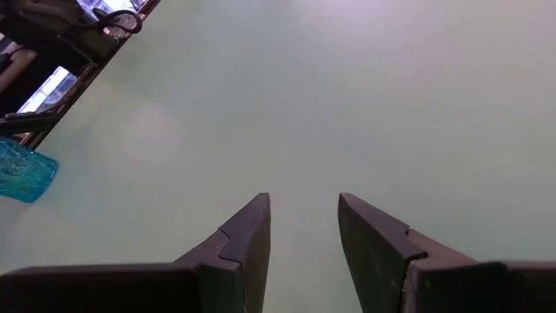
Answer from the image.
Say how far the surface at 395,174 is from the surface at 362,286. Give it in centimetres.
I get 7.4cm.
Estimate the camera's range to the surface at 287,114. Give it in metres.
That's 0.208m.
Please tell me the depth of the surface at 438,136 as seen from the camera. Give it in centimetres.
Somewhere near 14.1cm.
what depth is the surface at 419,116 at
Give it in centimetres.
Looks like 15.1cm.
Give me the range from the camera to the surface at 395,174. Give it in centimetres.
The depth is 14.3cm.
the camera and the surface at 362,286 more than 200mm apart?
no
